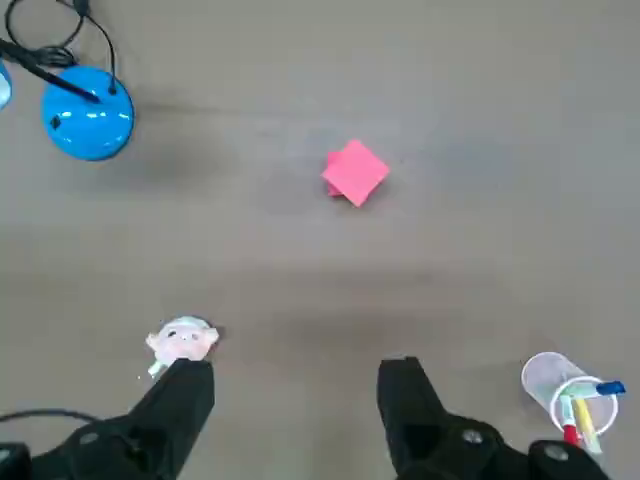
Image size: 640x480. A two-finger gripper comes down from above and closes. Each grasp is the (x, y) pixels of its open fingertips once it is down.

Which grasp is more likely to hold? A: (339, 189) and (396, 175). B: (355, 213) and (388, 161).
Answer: B

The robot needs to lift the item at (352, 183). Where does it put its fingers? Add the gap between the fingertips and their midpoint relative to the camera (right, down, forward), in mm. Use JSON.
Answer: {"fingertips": [[331, 153], [377, 193]], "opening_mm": 80, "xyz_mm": [41, -93, 507]}

